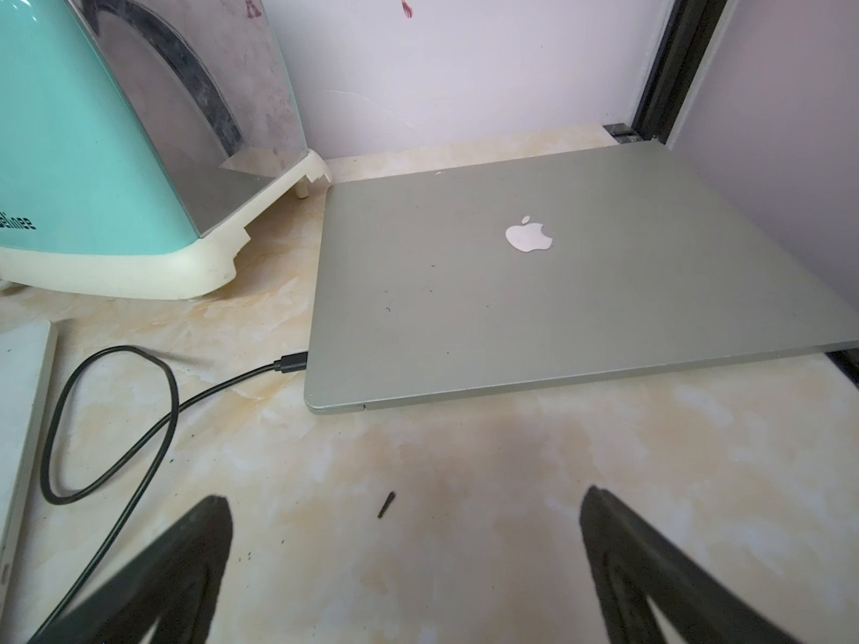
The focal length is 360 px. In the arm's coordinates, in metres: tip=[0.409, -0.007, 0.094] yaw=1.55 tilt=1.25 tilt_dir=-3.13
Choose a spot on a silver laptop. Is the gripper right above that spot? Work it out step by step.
Silver laptop: at (543, 313)
Where the gripper would land: (429, 590)
Gap right in the image: about 0.079 m
Gap up in the image: about 0.136 m
Image right, in the arm's axes = (cos(yaw), sin(yaw)) = (cos(1.55), sin(1.55)) = (0.021, 1.000)
Image up, in the arm's axes = (-sin(yaw), cos(yaw)) = (-1.000, 0.021)
Move = gap right * image right + gap up * image up = 0.079 * (0.021, 1.000) + 0.136 * (-1.000, 0.021) = (-0.134, 0.082) m
Target = tip + move = (0.409, -0.007) + (-0.134, 0.082) = (0.275, 0.075) m
Length of the move = sqrt((-0.134)^2 + 0.082^2) = 0.157 m
Lined up (within 0.02 m)? 0.157 >= 0.02, so no
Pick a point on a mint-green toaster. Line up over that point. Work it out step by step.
Mint-green toaster: at (41, 138)
Where the gripper would land: (429, 590)
Gap right in the image: about -0.189 m
Gap up in the image: about 0.158 m
Image right, in the arm's axes = (cos(yaw), sin(yaw)) = (cos(1.55), sin(1.55)) = (0.021, 1.000)
Image up, in the arm's axes = (-sin(yaw), cos(yaw)) = (-1.000, 0.021)
Move = gap right * image right + gap up * image up = -0.189 * (0.021, 1.000) + 0.158 * (-1.000, 0.021) = (-0.162, -0.186) m
Target = tip + move = (0.409, -0.007) + (-0.162, -0.186) = (0.247, -0.193) m
Length of the move = sqrt((-0.162)^2 + (-0.186)^2) = 0.247 m
Already lined up (within 0.02 m)? 0.247 >= 0.02, so no
